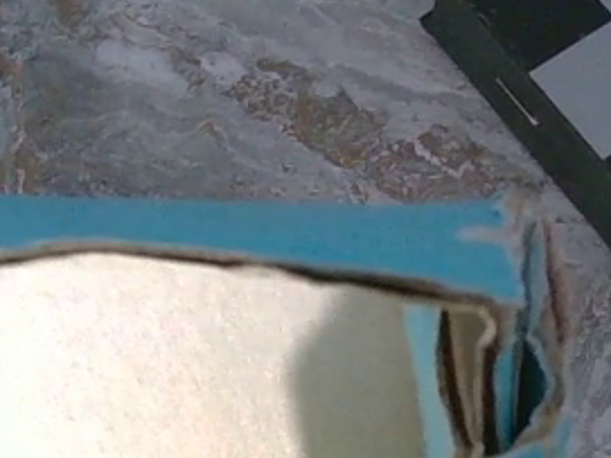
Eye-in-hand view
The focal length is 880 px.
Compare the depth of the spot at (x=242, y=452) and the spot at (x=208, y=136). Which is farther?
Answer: spot at (x=208, y=136)
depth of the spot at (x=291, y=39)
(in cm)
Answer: 35.5
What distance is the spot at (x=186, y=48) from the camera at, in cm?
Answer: 35.7
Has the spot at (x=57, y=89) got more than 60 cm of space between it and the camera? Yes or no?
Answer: no
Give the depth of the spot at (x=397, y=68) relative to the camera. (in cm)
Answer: 34.7
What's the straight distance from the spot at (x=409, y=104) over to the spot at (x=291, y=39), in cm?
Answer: 5.3
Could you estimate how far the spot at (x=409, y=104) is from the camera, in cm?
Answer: 34.0
